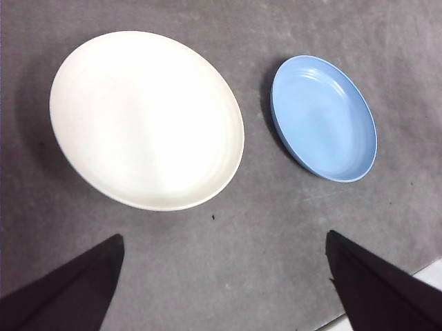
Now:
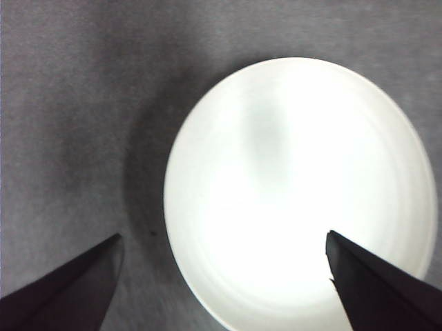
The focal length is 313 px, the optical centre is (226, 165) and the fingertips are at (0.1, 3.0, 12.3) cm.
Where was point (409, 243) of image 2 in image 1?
[230, 158]
